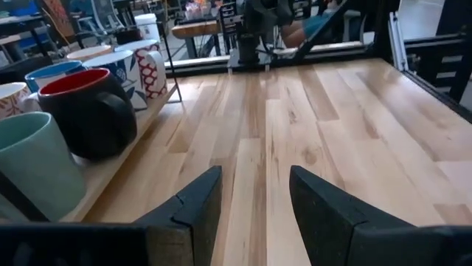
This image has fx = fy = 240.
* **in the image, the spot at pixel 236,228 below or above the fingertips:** below
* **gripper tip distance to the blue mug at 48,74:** 395 mm
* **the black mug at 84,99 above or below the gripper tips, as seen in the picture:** above
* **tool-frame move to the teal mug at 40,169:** 202 mm left / 54 mm down / 107 mm forward
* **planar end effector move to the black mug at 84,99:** 188 mm left / 1 mm up
